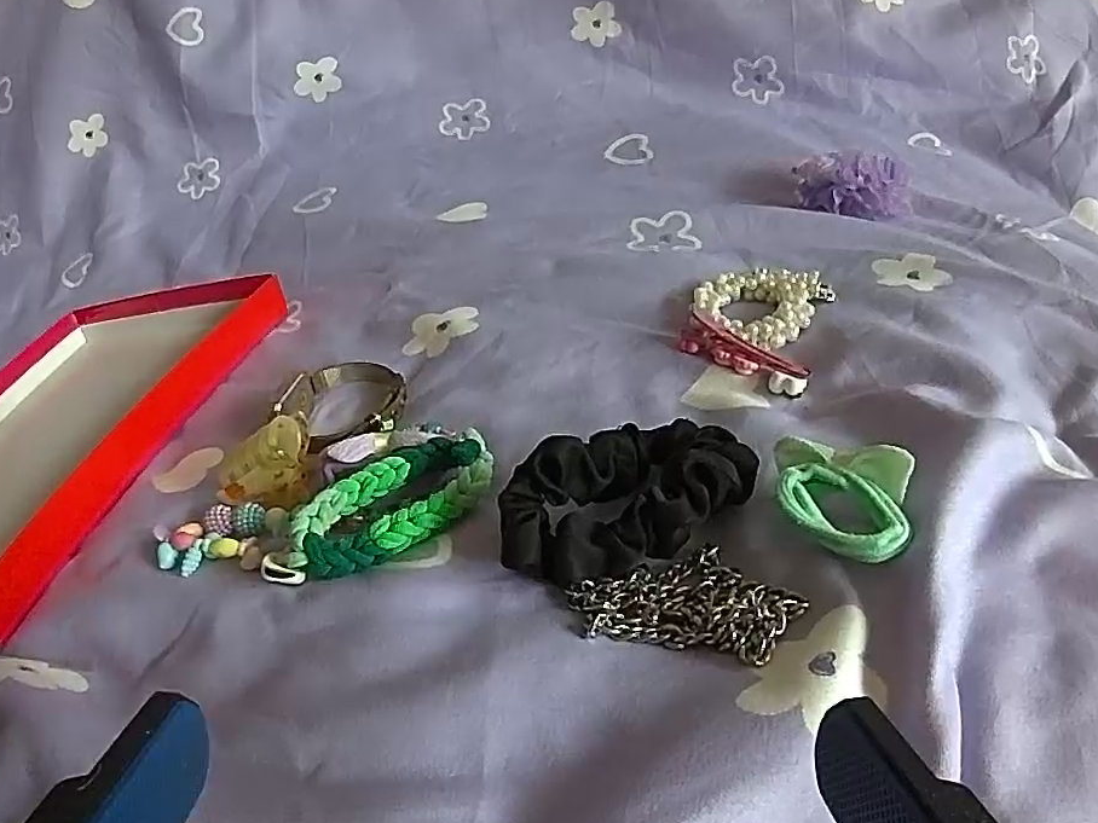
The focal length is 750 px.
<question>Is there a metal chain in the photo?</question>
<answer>Yes, there is.</answer>
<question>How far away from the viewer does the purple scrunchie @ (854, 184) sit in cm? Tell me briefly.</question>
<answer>I'd estimate 38.6 cm.</answer>
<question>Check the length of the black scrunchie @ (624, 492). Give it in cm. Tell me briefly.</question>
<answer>8.3 cm or so.</answer>
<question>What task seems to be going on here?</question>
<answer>A gripper seems to be sorting or picking up hair ties and jewelry, perhaps to put them in the box.</answer>
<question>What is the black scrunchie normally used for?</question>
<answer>It is used to tie back hair.</answer>
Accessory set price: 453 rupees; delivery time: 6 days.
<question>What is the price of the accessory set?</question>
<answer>453 rupees</answer>
